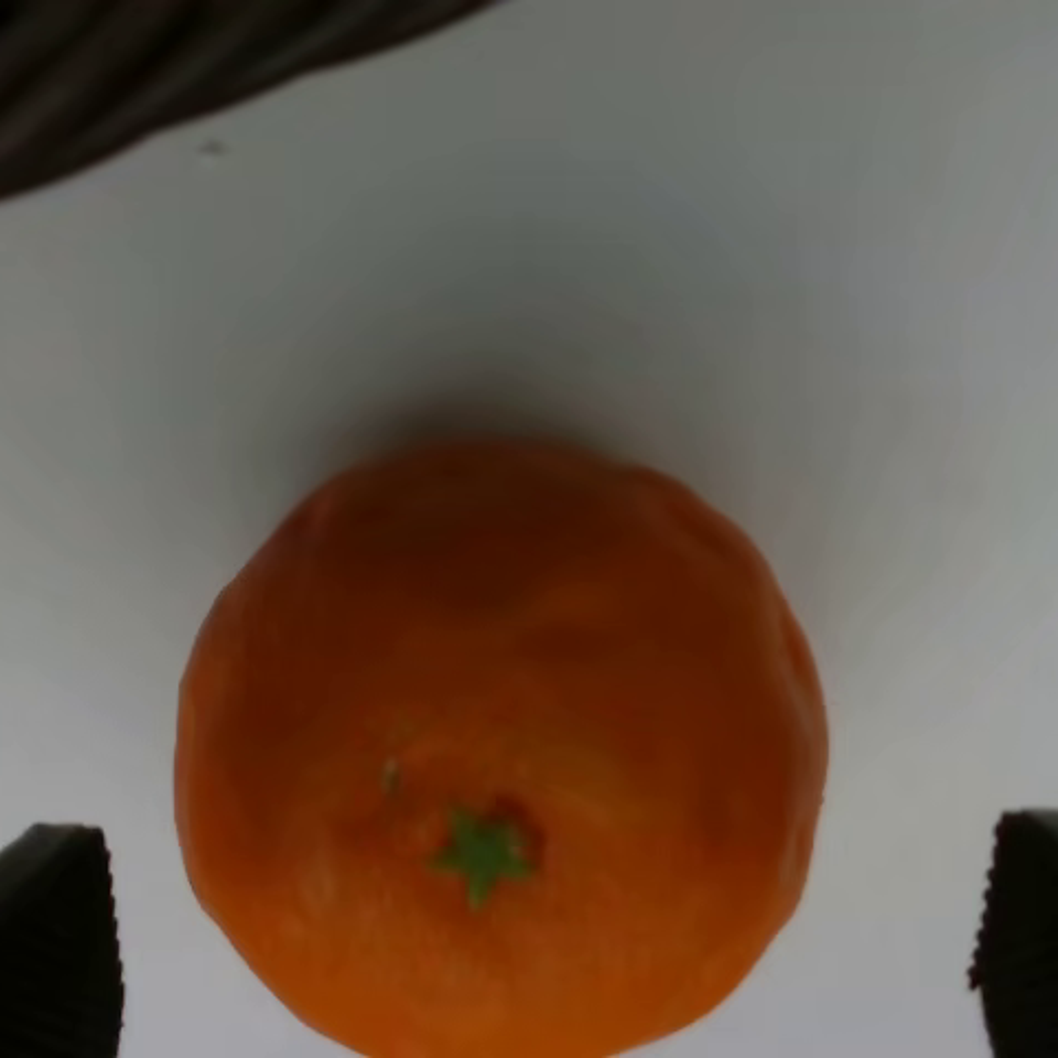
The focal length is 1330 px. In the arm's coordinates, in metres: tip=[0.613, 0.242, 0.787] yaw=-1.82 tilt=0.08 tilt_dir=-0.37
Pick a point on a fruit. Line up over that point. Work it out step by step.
Fruit: at (503, 743)
Spot straight below the gripper: (538, 833)
Gap right in the image ≈ -0.003 m
Gap up in the image ≈ 0.008 m
Image right, in the arm's axes = (cos(yaw), sin(yaw)) = (cos(-1.82), sin(-1.82)) = (-0.247, -0.969)
Image up, in the arm's axes = (-sin(yaw), cos(yaw)) = (0.969, -0.247)
Move = gap right × image right + gap up × image up = -0.003 × (-0.247, -0.969) + 0.008 × (0.969, -0.247) = (0.008, 0.001) m
Target = tip + move = (0.613, 0.242) + (0.008, 0.001) = (0.621, 0.243) m
Distance to move = √(0.008² + 0.001²) = 0.008 m
Lined up to begin with (within 0.02 m)? 0.008 < 0.02, so yes
